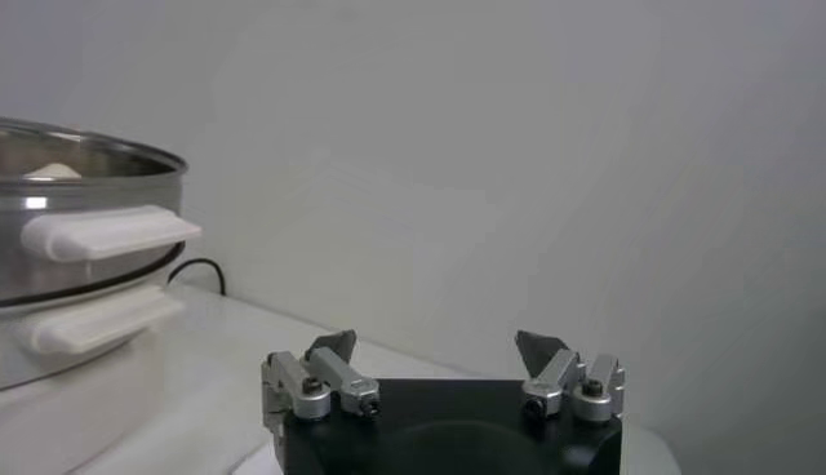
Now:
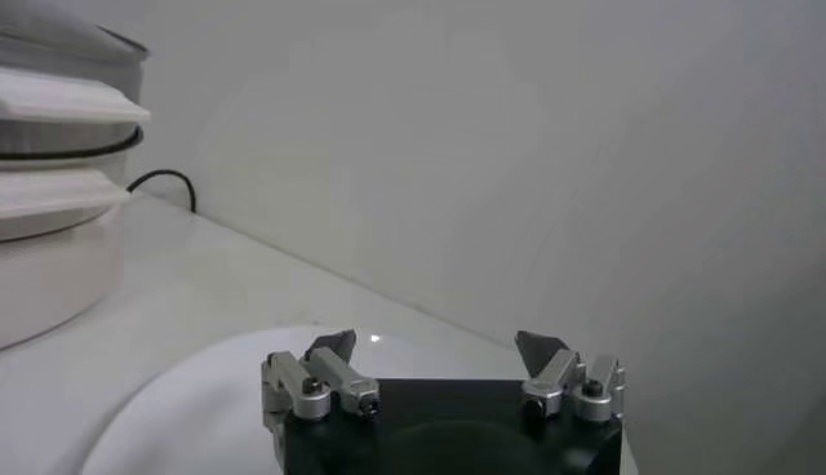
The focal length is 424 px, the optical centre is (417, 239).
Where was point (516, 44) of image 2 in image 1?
[521, 104]
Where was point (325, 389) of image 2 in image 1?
on the gripper
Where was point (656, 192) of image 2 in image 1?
[678, 228]
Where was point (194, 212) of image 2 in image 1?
[224, 295]
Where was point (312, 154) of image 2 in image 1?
[336, 227]
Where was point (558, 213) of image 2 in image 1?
[584, 258]
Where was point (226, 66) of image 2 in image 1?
[245, 154]
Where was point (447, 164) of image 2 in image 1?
[468, 223]
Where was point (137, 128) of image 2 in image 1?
[178, 234]
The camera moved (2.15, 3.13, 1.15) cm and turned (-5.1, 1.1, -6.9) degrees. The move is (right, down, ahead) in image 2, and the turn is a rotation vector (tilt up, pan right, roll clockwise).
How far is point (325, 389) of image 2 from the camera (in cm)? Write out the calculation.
In image 1: it moves with the camera, so can't triangulate
Depth ≈ 14.6 cm
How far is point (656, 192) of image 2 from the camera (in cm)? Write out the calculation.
In image 1: (678, 228)
Lens distortion: small
Corrected for the turn = (678, 228) rotated by (5.1, -1.1, 6.9) degrees = (669, 221)
Shift in y = 221 − 192 = 29 px
Pixels from centre = 221 − 239 = -18 px
Depth = (focal length × move down − pixels from centre × move ahead) / shift = (424 × 3.13 − (-18) × 1.15) / 29 = (1327.12 − (-20.7)) / 29 = 1347.82 / 29 = 46.5 cm
